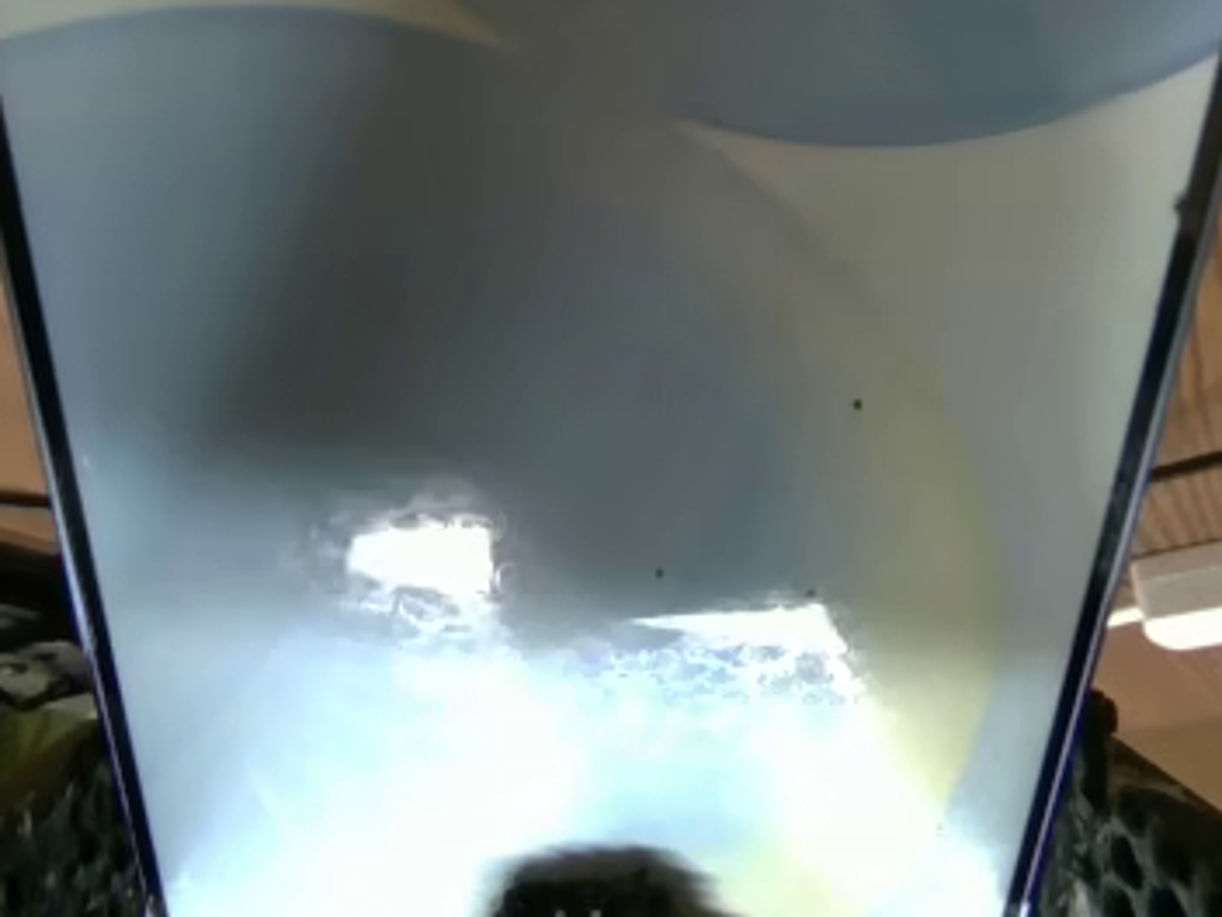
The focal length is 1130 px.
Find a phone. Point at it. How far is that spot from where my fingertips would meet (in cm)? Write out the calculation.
Where the fingertips would meet: at (602, 786), depth ≈ 9.5 cm
Phone: at (605, 119), depth ≈ 6.5 cm
Forward = object depth − fingertip depth = 6.5 − 9.5 = -3.0 cm
Right of the fingertips ≈ 0.0 cm
Down from the fingertips ≈ -4.9 cm
Total distance = √(forward² + right² + down²) = √((-3.0)² + 0.0² + (-4.9)²) = 5.7 cm
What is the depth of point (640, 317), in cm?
7.0
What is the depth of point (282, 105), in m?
0.065
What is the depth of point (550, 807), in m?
0.087
